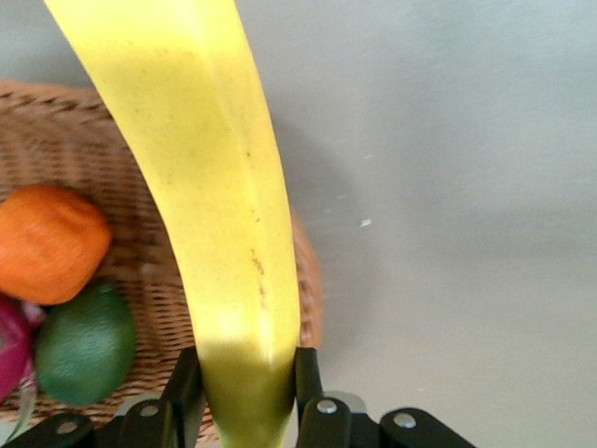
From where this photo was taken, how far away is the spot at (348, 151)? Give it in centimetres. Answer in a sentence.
In camera coordinates, the spot at (348, 151) has a depth of 29.1 centimeters.
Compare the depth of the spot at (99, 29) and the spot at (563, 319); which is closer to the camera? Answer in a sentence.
Out of the spot at (99, 29) and the spot at (563, 319), closest to the camera is the spot at (99, 29).
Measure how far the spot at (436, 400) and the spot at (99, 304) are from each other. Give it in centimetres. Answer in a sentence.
The estimated distance from the spot at (99, 304) to the spot at (436, 400) is 26.3 centimeters.
